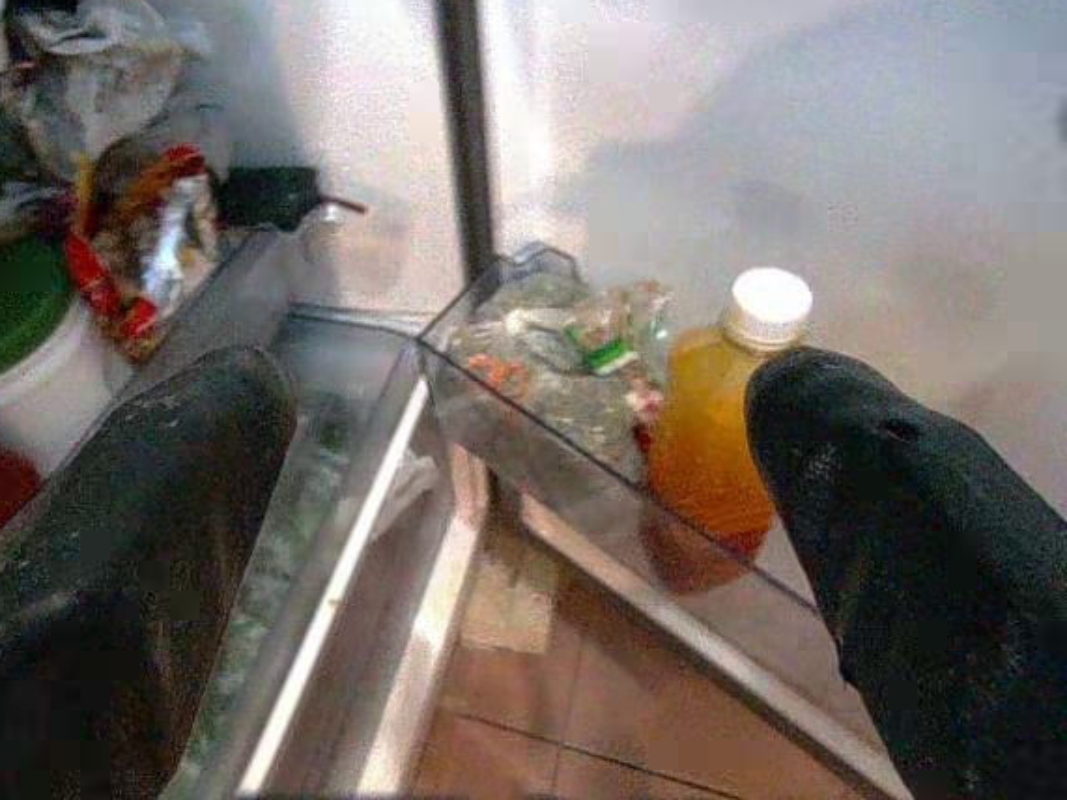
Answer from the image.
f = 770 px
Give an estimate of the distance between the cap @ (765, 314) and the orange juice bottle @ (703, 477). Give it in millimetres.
82mm
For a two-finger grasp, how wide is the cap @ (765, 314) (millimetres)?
26mm
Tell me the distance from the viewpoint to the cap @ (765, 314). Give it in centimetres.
26.3cm
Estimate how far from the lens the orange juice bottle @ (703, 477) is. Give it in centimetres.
31.4cm
